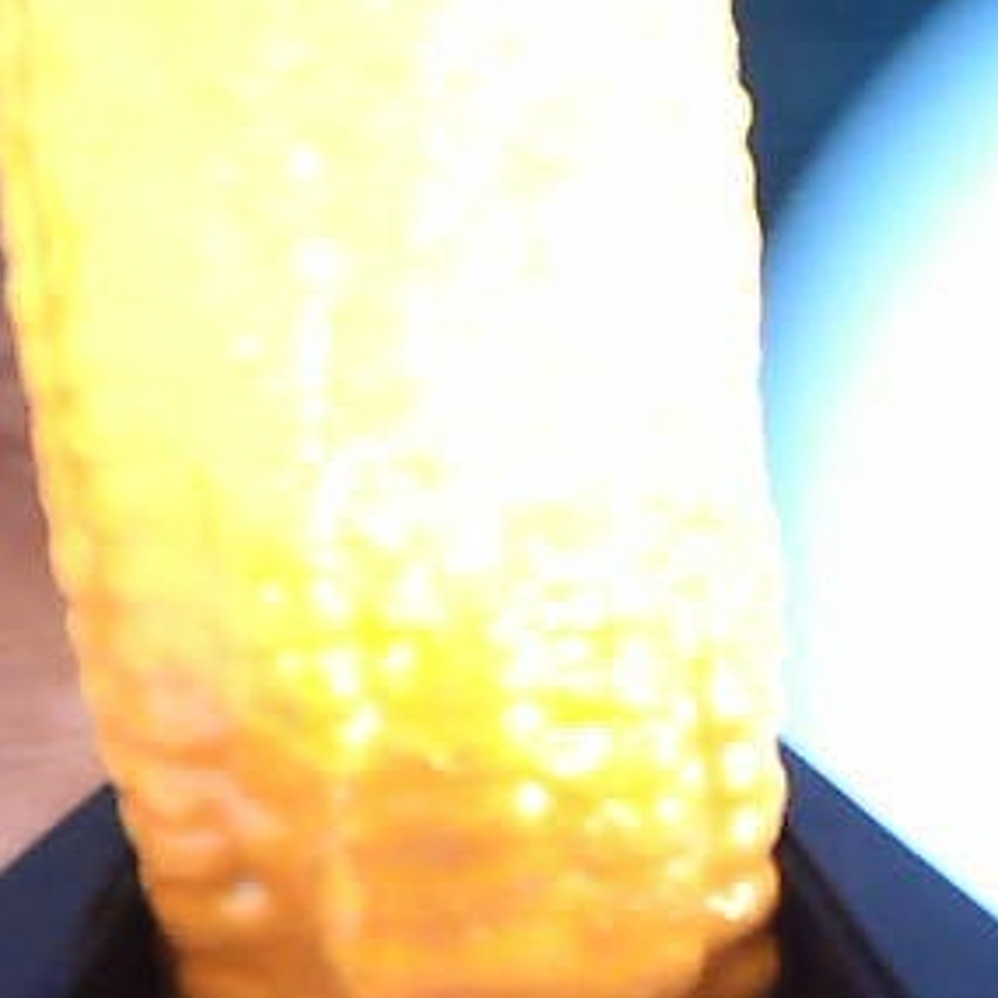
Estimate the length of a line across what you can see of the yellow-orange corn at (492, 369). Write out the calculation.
Actual size ≈ 4.1 cm
Edge pixels: (30, 394), (754, 356)
Apparent size = √((754 - 30)² + (394 - 356)²) = 725 px
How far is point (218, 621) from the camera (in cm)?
8.2
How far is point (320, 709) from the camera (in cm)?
8.1
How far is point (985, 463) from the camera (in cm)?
22.2
